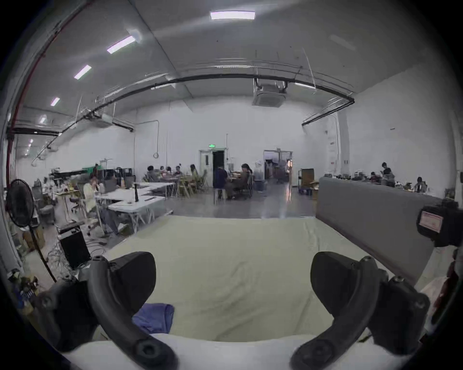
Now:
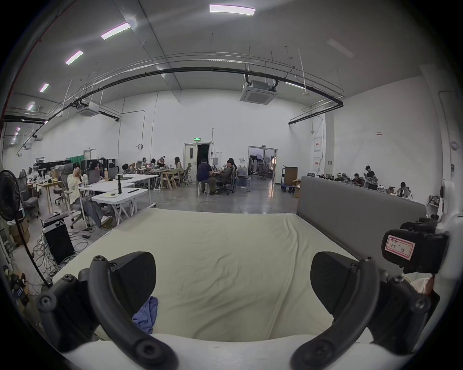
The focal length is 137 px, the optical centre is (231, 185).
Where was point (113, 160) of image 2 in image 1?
[130, 169]
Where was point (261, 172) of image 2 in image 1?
[278, 175]
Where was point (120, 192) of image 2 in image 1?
[137, 200]
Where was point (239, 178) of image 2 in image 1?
[256, 183]
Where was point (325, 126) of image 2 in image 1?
[338, 124]
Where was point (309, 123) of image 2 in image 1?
[322, 123]
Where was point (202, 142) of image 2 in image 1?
[217, 149]
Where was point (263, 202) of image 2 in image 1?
[281, 206]
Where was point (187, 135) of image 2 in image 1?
[202, 142]
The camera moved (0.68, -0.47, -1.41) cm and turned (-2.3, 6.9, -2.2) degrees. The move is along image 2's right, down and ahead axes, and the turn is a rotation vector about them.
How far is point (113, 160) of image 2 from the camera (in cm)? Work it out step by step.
Same point in image 1: (130, 169)
Lens distortion: too large to triangulate
Depth ≈ 616.9 cm
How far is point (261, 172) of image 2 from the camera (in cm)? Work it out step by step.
Same point in image 1: (278, 175)
Lens distortion: small
With the camera's turn undone = (278, 175) rotated by (2.3, -6.9, 2.2) degrees = (261, 171)
Disparity in y = 171 − 172 = -1 px, too small to triangulate
Depth ≈ 777.0 cm
